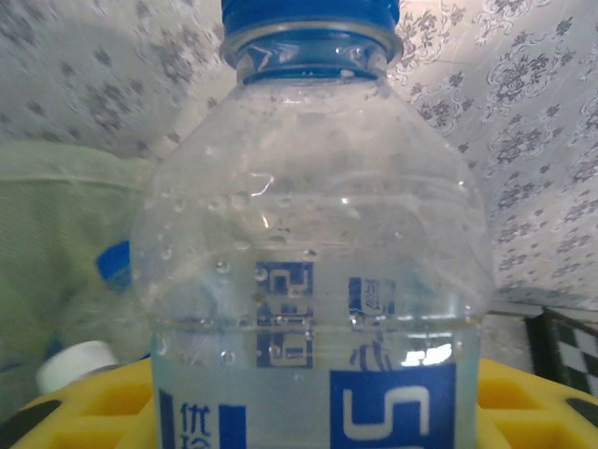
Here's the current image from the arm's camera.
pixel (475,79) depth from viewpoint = 32 cm
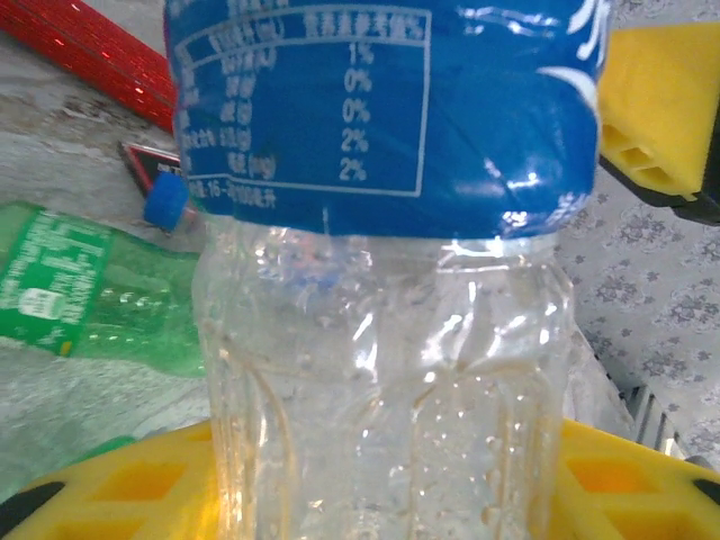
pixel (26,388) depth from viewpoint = 20 cm
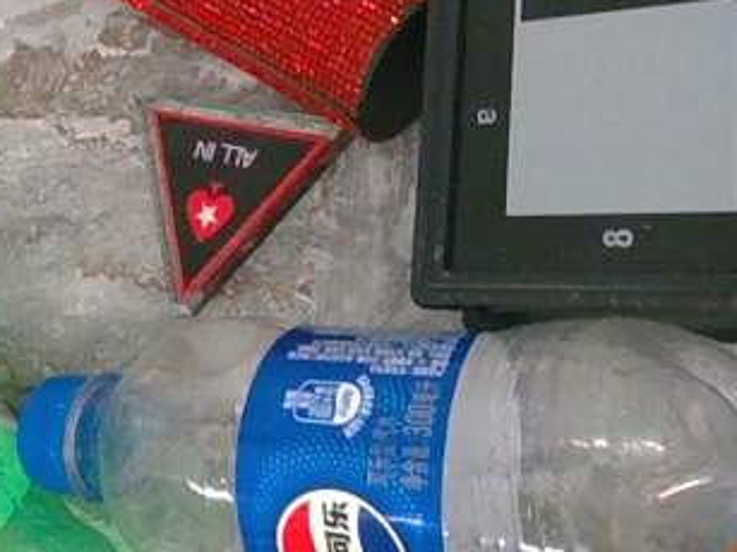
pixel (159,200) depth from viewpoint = 26 cm
